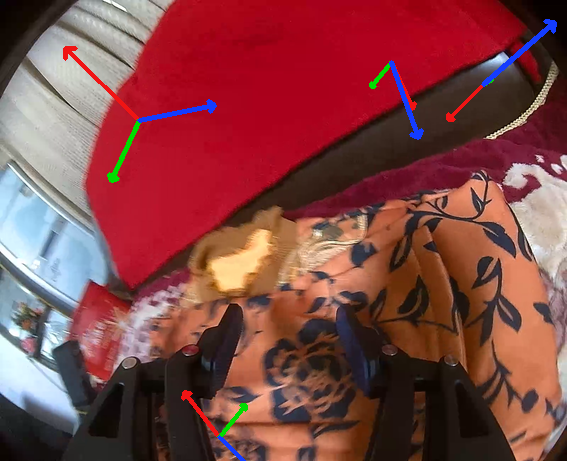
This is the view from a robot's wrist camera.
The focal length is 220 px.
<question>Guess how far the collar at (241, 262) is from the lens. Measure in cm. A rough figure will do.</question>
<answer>24 cm.</answer>
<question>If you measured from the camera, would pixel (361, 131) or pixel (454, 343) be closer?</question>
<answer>Pixel (454, 343).</answer>
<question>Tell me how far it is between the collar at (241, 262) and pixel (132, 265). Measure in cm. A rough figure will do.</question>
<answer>62 cm.</answer>
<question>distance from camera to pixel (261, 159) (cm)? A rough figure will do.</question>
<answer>31 cm.</answer>
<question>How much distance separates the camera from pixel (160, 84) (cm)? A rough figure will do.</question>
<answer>31 cm.</answer>
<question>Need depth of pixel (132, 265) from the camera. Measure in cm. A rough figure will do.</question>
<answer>62 cm.</answer>
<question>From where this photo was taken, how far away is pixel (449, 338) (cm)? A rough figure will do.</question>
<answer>8 cm.</answer>
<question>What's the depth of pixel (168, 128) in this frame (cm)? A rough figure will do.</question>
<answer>35 cm.</answer>
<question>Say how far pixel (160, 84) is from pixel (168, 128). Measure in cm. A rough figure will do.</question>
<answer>12 cm.</answer>
